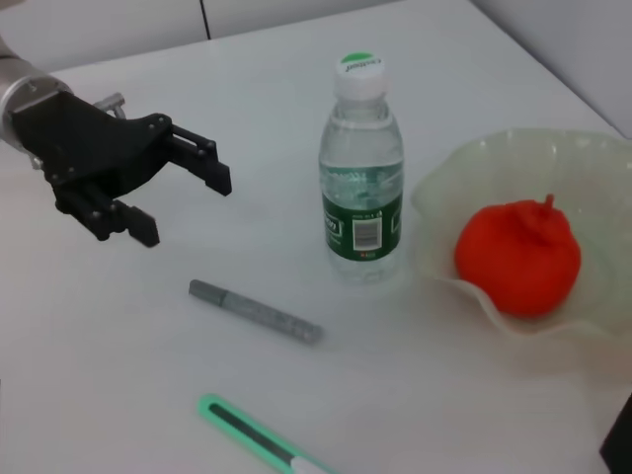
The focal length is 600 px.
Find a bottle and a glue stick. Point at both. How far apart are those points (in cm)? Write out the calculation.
Bottle: pixel (362, 179), depth ~ 40.6 cm
Glue stick: pixel (254, 312), depth ~ 45.1 cm
Difference in the image plane ~ 12.5 cm
Depth difference = 45.1 - 40.6 = 4.5 cm
Total distance = sqrt(difference in the image plane**2 + depth difference**2) = sqrt(12.5**2 + 4.5**2) = 13.3 cm
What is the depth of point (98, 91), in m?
0.723
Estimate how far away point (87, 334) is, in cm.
46.2
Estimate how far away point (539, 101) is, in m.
0.644
